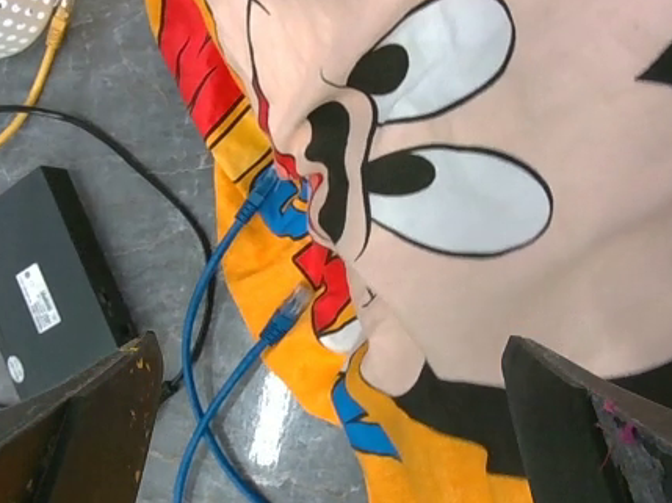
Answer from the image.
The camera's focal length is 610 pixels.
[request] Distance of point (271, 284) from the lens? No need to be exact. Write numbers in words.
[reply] Thirty-nine centimetres
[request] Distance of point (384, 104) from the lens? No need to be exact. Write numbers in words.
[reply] Twenty-three centimetres
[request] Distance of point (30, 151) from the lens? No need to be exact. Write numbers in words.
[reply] Forty-six centimetres
